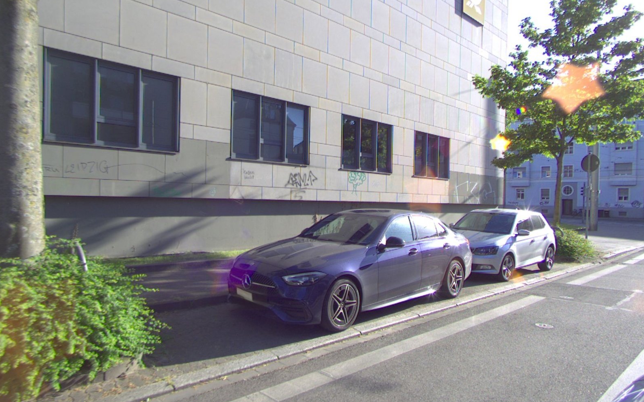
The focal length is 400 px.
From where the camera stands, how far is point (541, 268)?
1025 cm

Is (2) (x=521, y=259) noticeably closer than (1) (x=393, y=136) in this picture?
Yes

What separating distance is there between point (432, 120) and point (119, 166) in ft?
38.5

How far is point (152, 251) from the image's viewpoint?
858 cm

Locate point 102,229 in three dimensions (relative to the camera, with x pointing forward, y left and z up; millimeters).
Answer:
(7858, 4415, -546)

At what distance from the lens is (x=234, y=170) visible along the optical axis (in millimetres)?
9790

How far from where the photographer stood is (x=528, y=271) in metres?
9.98

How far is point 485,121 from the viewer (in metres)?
18.8

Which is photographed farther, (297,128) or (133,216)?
(297,128)

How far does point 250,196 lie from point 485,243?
5528 mm

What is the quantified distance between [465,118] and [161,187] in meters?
13.6

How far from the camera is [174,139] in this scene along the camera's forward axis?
8.81 meters

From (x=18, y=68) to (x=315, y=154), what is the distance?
8.59 m

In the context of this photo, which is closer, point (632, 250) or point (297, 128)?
point (297, 128)

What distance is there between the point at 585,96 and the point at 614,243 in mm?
5678

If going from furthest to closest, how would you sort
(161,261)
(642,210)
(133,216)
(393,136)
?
1. (642,210)
2. (393,136)
3. (133,216)
4. (161,261)

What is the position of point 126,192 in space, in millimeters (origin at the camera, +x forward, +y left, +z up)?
(8034, 3995, 162)

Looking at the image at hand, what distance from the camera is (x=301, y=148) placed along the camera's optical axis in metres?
11.6

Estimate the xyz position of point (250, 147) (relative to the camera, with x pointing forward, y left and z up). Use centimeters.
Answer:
(1020, 183, 133)

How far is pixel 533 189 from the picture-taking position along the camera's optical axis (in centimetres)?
6607

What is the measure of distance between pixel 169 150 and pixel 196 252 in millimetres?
2270

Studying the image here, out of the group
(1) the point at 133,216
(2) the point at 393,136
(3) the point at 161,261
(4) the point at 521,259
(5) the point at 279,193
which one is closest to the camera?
(3) the point at 161,261

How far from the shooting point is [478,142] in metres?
18.5
